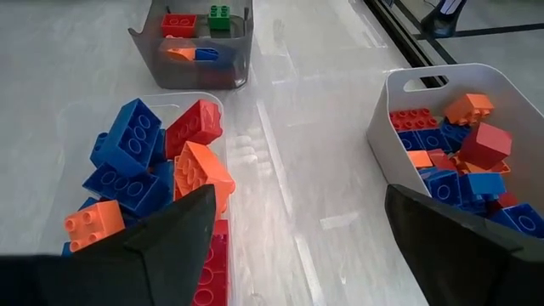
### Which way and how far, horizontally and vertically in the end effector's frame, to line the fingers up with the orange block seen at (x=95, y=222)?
Go 5.5 in left and 2.4 in down.

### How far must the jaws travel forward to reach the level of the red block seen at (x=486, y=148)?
Approximately 6.1 in.

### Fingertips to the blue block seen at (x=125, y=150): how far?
Estimated at 6.7 in.

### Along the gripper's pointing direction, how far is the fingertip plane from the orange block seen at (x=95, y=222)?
Estimated 2.9 in.

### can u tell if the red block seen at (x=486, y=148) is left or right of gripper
Right, as far as I can tell.

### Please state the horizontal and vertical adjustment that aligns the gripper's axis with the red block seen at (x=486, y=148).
Shift 7.7 in right and 1.3 in down.

